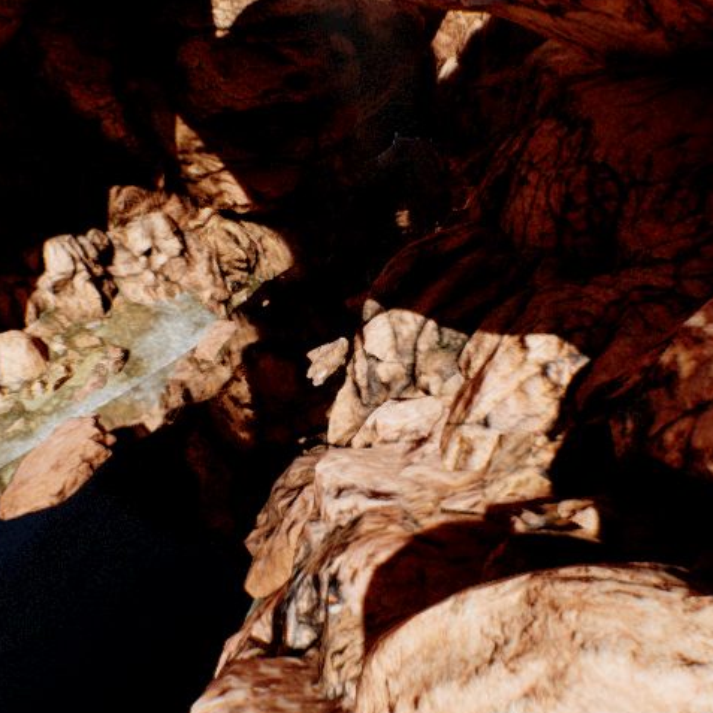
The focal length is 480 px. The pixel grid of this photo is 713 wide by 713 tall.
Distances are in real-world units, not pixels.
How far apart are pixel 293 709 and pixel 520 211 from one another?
1044 centimetres

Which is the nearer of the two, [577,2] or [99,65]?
[577,2]

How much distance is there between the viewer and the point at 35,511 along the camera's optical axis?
56.2 feet

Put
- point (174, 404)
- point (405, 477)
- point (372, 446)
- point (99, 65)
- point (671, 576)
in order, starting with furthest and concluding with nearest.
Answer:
point (99, 65) > point (174, 404) > point (372, 446) > point (405, 477) > point (671, 576)

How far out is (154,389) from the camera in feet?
74.1

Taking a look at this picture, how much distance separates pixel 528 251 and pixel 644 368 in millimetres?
4695

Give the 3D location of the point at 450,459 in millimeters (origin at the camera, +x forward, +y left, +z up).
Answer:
(8714, -1686, -1856)

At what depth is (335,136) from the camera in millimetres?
29015

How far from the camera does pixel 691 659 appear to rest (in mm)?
2718

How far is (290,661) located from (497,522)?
138 inches

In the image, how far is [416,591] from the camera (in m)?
6.08

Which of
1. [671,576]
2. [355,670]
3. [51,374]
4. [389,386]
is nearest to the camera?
[671,576]

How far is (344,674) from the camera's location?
5675mm

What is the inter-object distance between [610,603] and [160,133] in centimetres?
3037

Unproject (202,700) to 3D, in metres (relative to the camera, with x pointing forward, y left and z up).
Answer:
(5.89, 1.91, -4.24)

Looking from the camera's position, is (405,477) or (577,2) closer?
(405,477)

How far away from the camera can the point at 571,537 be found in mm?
5534

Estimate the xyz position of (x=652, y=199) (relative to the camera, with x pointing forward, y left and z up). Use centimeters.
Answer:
(872, -529, 282)

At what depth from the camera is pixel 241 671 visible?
6339 millimetres

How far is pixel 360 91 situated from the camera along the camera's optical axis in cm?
3477

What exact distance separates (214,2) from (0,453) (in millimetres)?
24660

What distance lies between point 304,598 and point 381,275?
7.74 m
